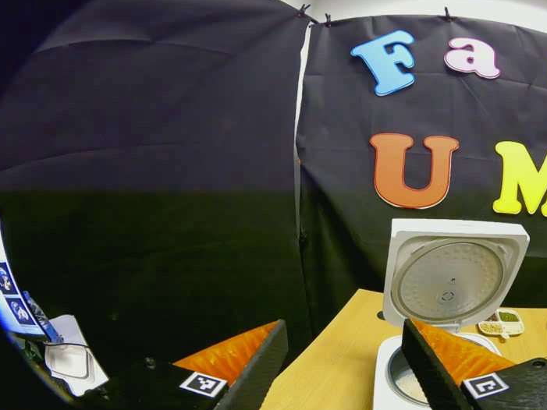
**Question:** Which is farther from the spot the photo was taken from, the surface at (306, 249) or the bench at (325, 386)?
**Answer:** The surface at (306, 249)

